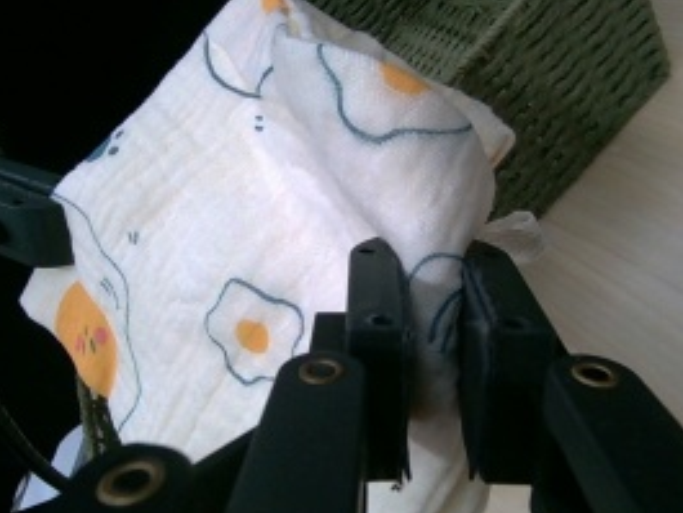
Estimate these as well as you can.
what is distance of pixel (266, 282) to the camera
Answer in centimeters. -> about 13.9 centimeters
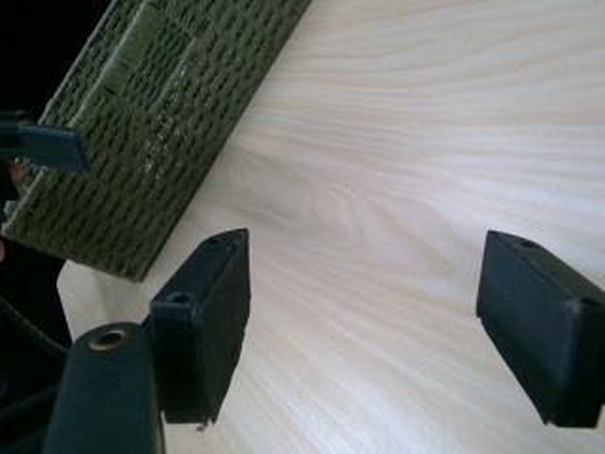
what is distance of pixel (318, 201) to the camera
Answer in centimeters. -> about 27.6 centimeters
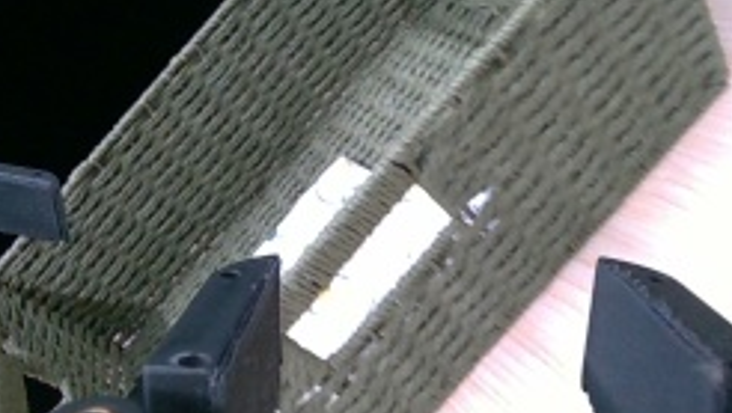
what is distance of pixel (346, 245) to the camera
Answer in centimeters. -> about 24.8 centimeters
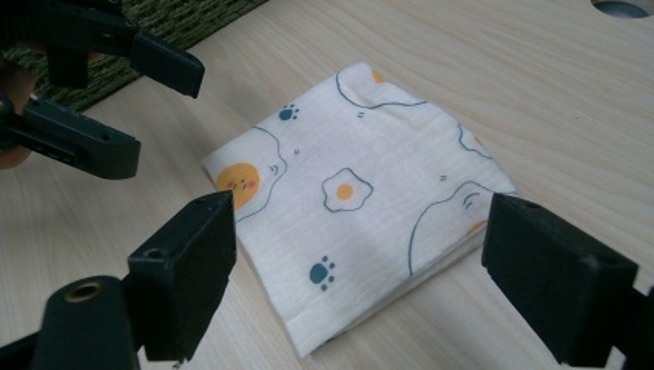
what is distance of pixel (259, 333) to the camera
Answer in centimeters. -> about 18.6 centimeters
